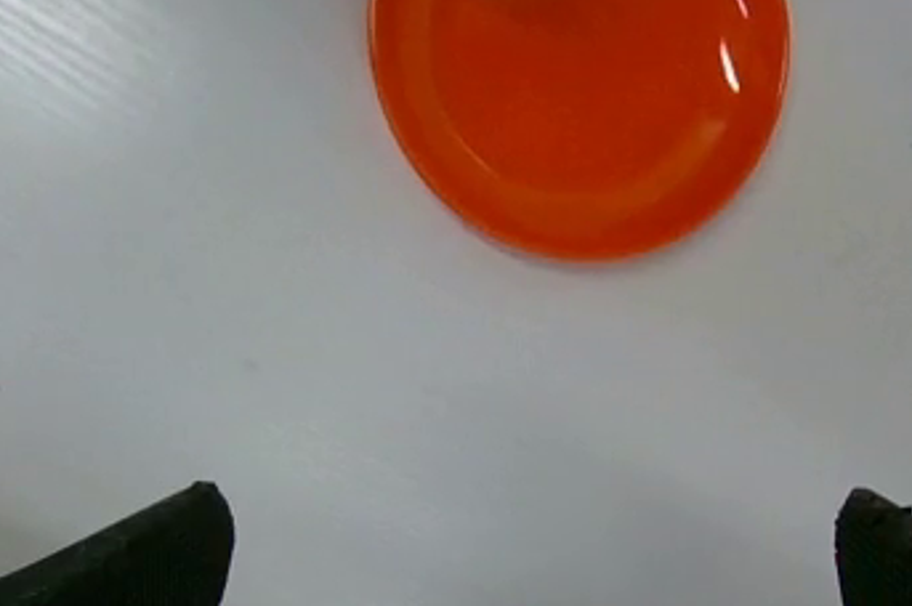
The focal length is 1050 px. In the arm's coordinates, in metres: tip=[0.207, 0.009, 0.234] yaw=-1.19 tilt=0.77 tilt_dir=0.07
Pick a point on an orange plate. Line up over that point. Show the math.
Orange plate: at (580, 19)
Going straight down, the gripper lands at: (374, 337)
Offset right in the image ≈ 0.074 m
Offset up in the image ≈ 0.110 m
Image right, in the arm's axes = (cos(yaw), sin(yaw)) = (cos(-1.19), sin(-1.19)) = (0.372, -0.928)
Image up, in the arm's axes = (-sin(yaw), cos(yaw)) = (0.928, 0.372)
Move = offset right × image right + offset up × image up = 0.074 × (0.372, -0.928) + 0.110 × (0.928, 0.372) = (0.130, -0.028) m
Target = tip + move = (0.207, 0.009) + (0.130, -0.028) = (0.337, -0.019) m
Length of the move = √(0.130² + (-0.028)²) = 0.133 m
Lined up to begin with (within 0.02 m)? 0.133 ≥ 0.02, so no
